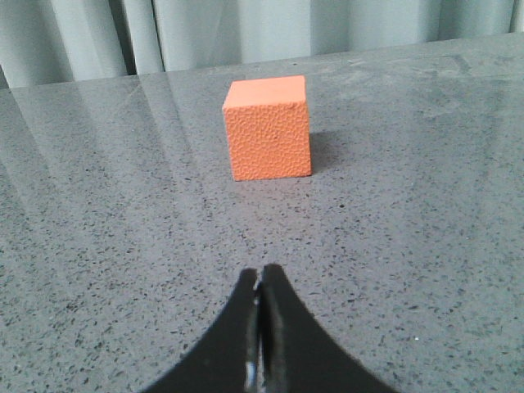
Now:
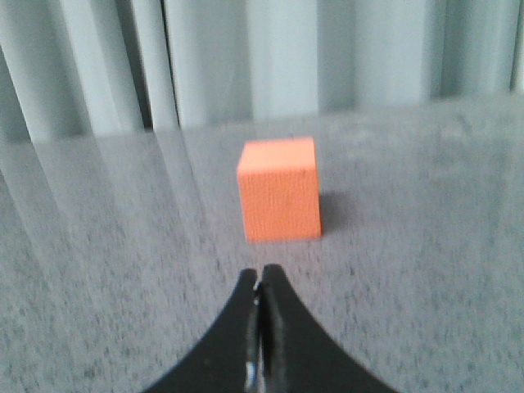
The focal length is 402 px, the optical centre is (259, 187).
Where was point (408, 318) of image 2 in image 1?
[399, 247]
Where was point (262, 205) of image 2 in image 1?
[250, 140]
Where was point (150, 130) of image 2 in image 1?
[133, 75]
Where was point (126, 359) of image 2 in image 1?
[110, 293]
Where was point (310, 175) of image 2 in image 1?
[301, 108]
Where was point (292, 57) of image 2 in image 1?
out of view
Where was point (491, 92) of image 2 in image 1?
[490, 32]
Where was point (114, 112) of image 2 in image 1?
[94, 55]
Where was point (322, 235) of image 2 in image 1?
[313, 172]
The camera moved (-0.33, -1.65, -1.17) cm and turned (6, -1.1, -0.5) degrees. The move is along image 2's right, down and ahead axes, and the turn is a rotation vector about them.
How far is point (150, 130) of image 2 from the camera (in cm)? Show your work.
In image 1: (133, 75)
Lens distortion: small
With the camera's turn undone = (133, 75) rotated by (-6, 1.1, 0.5) degrees = (145, 119)
Shift in y = 119 - 130 = -11 px
Pixels from centre = 119 - 187 = -68 px
Depth = (focal length · move down - pixels from centre · move ahead) / shift = (402 · (-1.65) - (-68) · (-1.17)) / (-11) = (-663.3 - 79.56) / (-11) = -742.86 / (-11) = 67.5 cm
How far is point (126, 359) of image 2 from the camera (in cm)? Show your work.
In image 1: (110, 293)
Lens distortion: small
With the camera's turn undone = (110, 293) rotated by (-6, 1.1, 0.5) degrees = (113, 337)
Shift in y = 337 - 359 = -22 px
Pixels from centre = 337 - 187 = 150 px
Depth = (focal length · move down - pixels from centre · move ahead) / shift = (402 · (-1.65) - 150 · (-1.17)) / (-22) = (-663.3 - (-175.5)) / (-22) = -487.8 / (-22) = 22.2 cm
